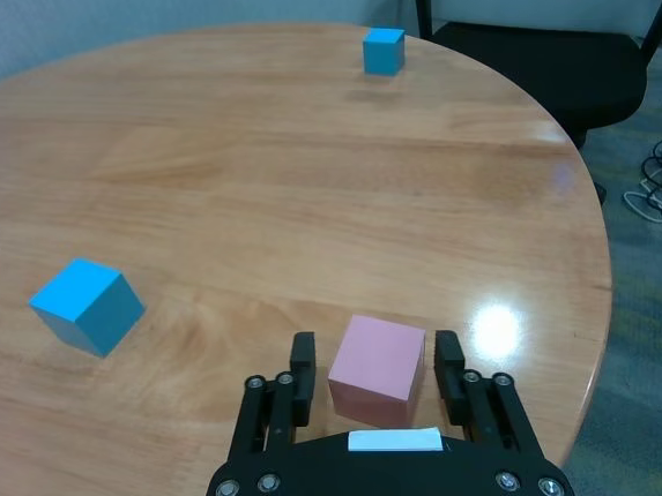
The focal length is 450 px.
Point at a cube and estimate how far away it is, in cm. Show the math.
Position in the image: (89, 305)
Endpoints: (59, 273), (121, 339)
Size in pixels = √((121 − 59)² + (339 − 273)²) = 91 px
Actual size ≈ 4.2 cm
Distance = focal length × actual size / size in pixels = 450 × 4.2 / 91 = 20.8 cm
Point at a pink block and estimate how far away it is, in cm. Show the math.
Position in the image: (377, 374)
Endpoints: (365, 422), (388, 322)
Size in pixels = √((388 − 365)² + (422 − 322)²) = 103 px
Actual size ≈ 4.0 cm
Distance = focal length × actual size / size in pixels = 450 × 4.0 / 103 = 17.5 cm
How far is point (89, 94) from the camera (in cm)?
43.3
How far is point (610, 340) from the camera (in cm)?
101.7
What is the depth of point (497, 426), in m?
0.130
